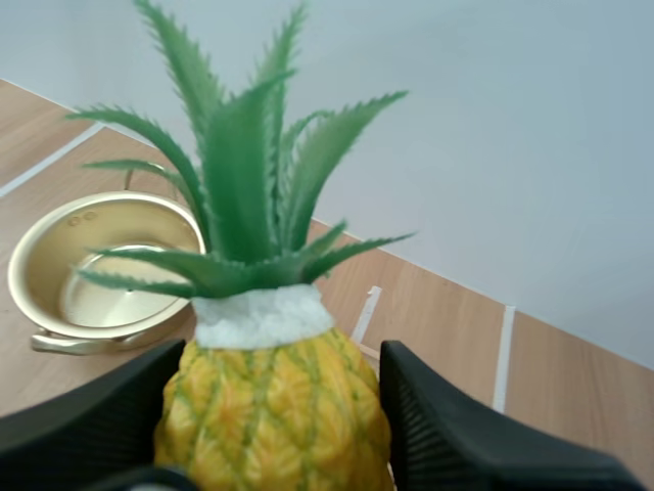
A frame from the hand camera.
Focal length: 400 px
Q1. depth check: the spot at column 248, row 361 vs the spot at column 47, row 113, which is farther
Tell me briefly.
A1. Probably the spot at column 47, row 113.

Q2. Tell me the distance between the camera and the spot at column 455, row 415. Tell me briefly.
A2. Close to 2.9 inches.

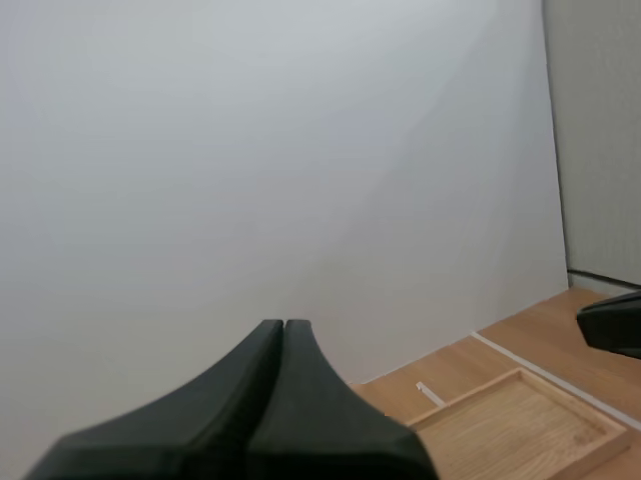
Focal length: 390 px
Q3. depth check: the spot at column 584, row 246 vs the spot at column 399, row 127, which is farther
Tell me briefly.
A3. Probably the spot at column 584, row 246.

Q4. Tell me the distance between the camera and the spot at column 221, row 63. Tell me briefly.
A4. Close to 20.4 inches.

